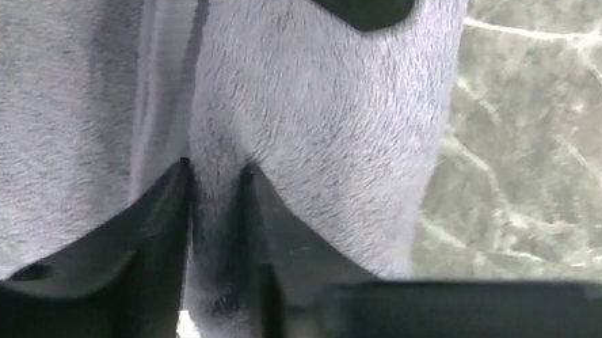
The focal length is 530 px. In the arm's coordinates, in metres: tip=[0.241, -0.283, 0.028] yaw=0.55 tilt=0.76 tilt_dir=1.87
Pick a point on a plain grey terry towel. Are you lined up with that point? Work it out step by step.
Plain grey terry towel: at (39, 40)
Spot straight below the gripper: (217, 177)
Error right in the image ~ -0.046 m
Error up in the image ~ 0.038 m
Image right, in the arm's axes = (cos(yaw), sin(yaw)) = (cos(0.55), sin(0.55)) = (0.853, 0.523)
Image up, in the arm's axes = (-sin(yaw), cos(yaw)) = (-0.523, 0.853)
Move = error right * image right + error up * image up = -0.046 * (0.853, 0.523) + 0.038 * (-0.523, 0.853) = (-0.059, 0.008) m
New position = tip + move = (0.241, -0.283) + (-0.059, 0.008) = (0.182, -0.275) m
Length of the move = sqrt((-0.059)**2 + 0.008**2) = 0.060 m
Lined up (within 0.02 m)? 0.060 >= 0.02, so no
